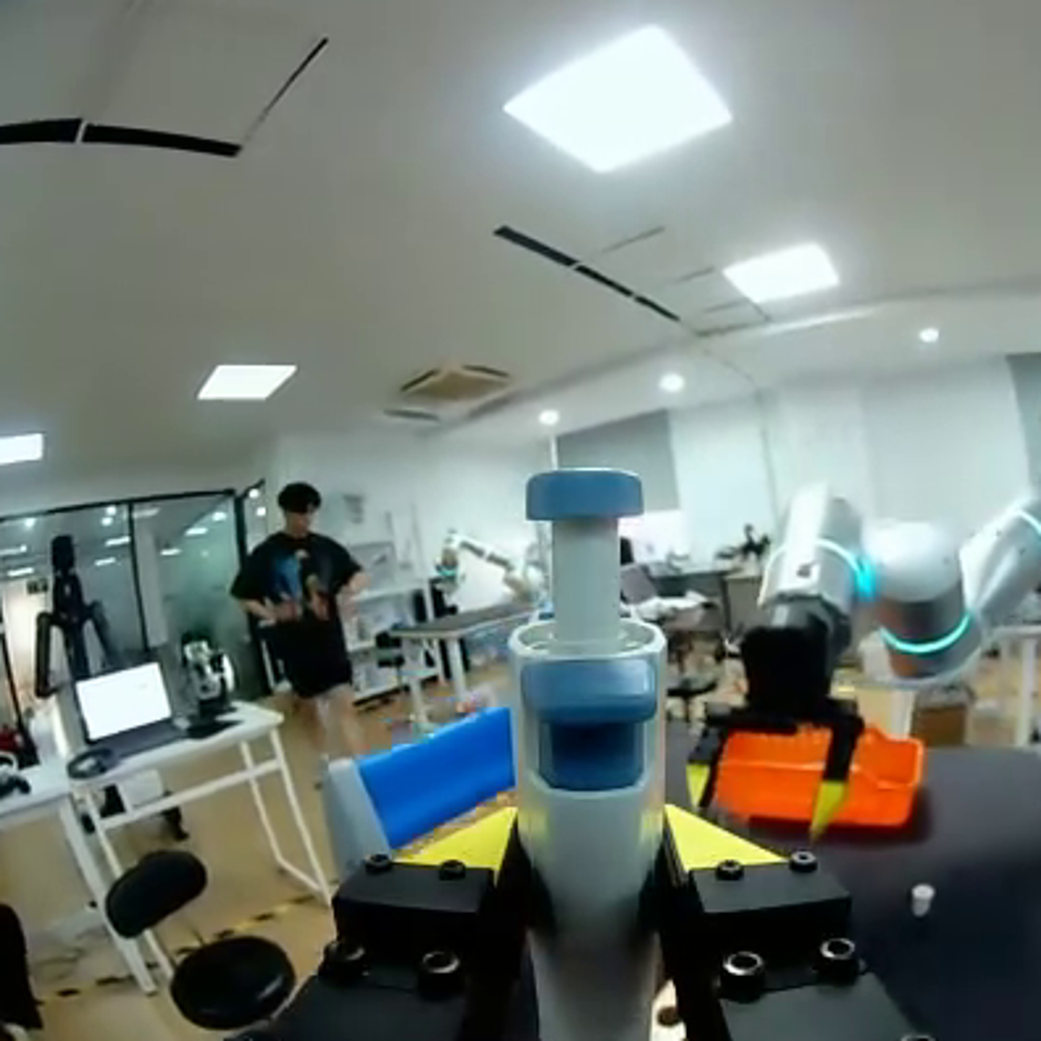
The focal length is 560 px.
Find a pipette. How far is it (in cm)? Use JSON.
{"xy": [590, 816], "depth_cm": 8.8}
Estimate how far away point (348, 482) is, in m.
4.739
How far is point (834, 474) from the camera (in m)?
4.897
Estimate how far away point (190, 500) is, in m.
4.592
